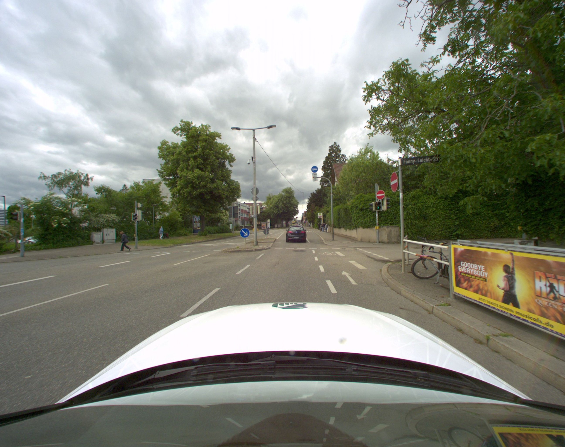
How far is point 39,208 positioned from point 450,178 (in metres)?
26.2

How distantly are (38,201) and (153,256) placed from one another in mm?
13691

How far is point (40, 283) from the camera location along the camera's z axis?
648 centimetres

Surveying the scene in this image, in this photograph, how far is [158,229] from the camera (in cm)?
2919

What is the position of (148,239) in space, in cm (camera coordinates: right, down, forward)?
(-1662, 199, 2540)

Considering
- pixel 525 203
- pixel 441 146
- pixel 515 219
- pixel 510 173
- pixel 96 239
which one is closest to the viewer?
pixel 441 146

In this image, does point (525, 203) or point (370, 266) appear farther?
point (370, 266)

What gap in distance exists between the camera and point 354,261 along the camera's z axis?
332 inches

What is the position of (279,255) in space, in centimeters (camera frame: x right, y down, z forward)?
(-34, 164, 1075)

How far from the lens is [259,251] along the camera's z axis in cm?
1242

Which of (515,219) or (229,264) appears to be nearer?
(515,219)

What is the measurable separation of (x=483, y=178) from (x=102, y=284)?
9738 mm

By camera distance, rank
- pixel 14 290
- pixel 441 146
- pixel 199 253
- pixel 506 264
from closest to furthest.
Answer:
pixel 506 264 → pixel 441 146 → pixel 14 290 → pixel 199 253

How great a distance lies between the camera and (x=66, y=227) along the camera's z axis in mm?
16893

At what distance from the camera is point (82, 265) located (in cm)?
1005

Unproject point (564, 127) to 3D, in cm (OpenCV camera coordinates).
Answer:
(413, -138, 313)

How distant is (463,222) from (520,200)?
36.8ft

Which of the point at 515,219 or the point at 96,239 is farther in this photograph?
the point at 96,239

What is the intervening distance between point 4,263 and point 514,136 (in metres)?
22.1

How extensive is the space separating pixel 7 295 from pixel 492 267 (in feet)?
33.3

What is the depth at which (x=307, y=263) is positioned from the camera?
8102mm

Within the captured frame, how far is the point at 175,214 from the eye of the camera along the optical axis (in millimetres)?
31530

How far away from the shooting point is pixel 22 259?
42.2 feet
